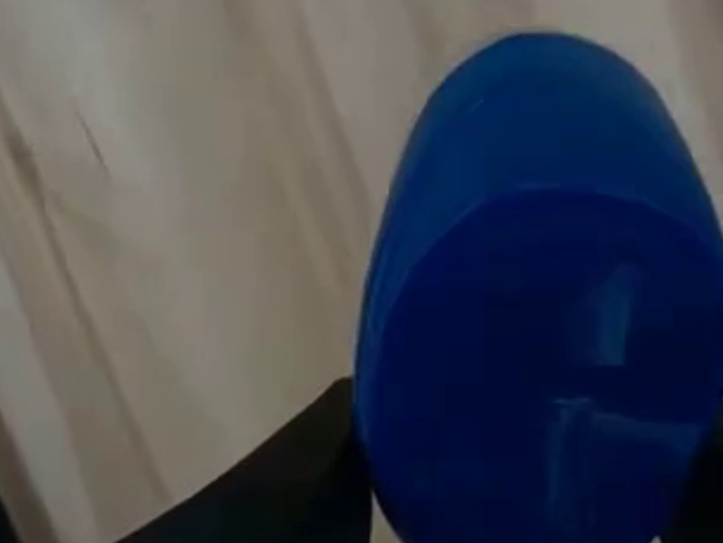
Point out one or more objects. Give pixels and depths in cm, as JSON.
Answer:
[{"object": "blue-capped bottle", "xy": [546, 382], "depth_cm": 7.6}]

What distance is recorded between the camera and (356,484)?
0.08 metres

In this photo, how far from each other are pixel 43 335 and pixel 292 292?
98mm

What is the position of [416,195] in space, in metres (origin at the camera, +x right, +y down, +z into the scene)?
(0.006, -0.008, 0.084)

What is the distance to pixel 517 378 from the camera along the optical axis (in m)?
0.08

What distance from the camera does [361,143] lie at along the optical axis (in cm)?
26.2

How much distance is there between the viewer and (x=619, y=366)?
75 millimetres

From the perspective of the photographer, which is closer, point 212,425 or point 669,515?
point 669,515

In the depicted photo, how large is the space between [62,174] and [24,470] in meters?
0.12

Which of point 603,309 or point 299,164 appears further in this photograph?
point 299,164

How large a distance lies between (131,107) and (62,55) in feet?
0.10

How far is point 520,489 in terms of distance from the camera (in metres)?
0.08

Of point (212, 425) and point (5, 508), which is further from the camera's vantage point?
point (5, 508)

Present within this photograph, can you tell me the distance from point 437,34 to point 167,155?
0.10 metres

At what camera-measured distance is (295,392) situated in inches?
11.17

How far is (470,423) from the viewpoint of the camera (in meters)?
0.08

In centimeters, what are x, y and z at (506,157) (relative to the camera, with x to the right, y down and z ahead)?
(1.5, -1.1, 7.7)

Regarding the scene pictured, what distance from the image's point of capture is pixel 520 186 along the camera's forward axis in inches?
2.83
